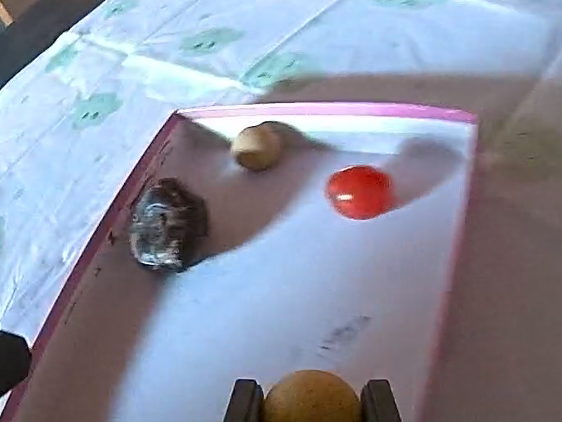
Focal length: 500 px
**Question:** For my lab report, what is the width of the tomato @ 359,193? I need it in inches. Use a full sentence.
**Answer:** For the tomato @ 359,193, the width is 1.3 inches.

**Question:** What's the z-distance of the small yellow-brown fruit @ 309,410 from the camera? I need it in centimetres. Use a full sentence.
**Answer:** The small yellow-brown fruit @ 309,410 has a depth from the camera of 10.9 centimetres.

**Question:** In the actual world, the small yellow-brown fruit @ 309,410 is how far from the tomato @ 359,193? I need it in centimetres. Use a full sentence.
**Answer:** distance from the small yellow-brown fruit @ 309,410 to the tomato @ 359,193 is roughly 14.3 centimetres

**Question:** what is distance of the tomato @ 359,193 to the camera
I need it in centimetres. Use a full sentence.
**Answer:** From the viewpoint of this photo, the tomato @ 359,193 is 23.4 centimetres away.

